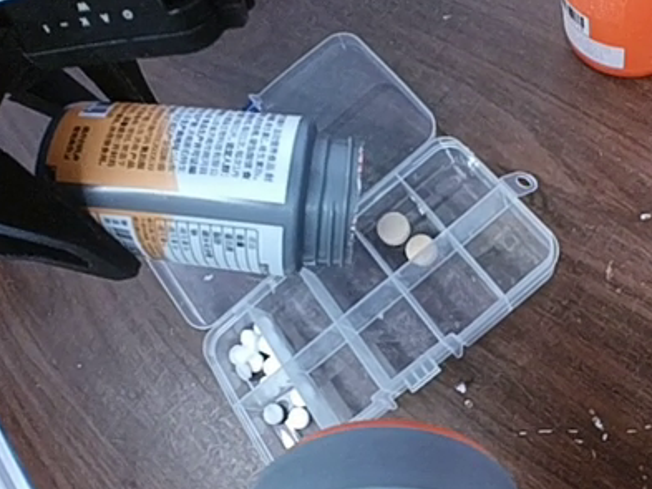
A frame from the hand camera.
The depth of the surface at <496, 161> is 21.0 centimeters.
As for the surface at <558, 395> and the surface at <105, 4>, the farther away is the surface at <558, 395>.
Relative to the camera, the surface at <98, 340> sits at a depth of 26.5 centimeters.
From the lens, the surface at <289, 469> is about 8.1 centimeters away.
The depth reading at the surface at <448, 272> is 19.7 centimeters.
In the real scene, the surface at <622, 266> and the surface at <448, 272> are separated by 6.3 centimeters, point to point.
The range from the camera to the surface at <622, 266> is 17.7 centimeters.
